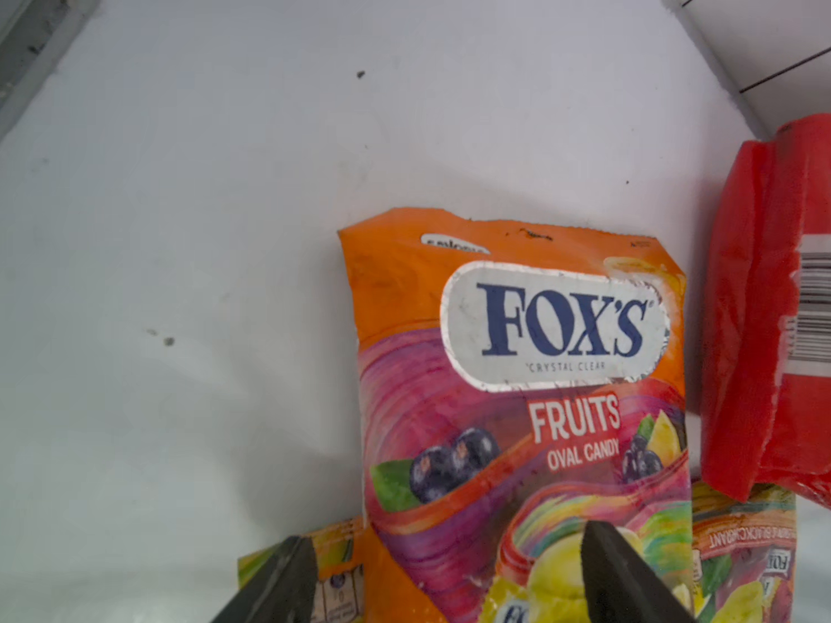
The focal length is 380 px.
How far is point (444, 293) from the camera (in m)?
0.103
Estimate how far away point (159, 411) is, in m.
0.105
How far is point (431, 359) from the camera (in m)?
0.100
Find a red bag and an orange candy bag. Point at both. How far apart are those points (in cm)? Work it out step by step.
Red bag: at (823, 319), depth ≈ 13.3 cm
Orange candy bag: at (522, 326), depth ≈ 11.4 cm
Difference in the image plane ≈ 11.2 cm
Depth difference = 13.3 − 11.4 = 1.9 cm
Total distance = √(difference in the image plane² + depth difference²) = √(11.2² + 1.9²) = 11.4 cm
